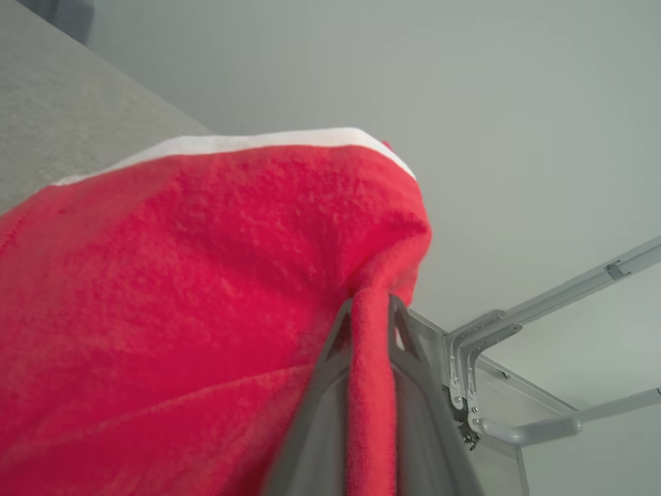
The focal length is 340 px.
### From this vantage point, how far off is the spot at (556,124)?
50.9 cm

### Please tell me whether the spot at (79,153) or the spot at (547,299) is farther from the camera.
The spot at (547,299)

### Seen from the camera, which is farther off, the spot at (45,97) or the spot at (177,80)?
The spot at (177,80)

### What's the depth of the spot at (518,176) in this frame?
57.2 cm

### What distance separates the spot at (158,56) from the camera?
52.7 cm

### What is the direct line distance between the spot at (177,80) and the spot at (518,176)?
57.1 cm

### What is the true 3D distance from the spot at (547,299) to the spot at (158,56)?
86.6 cm

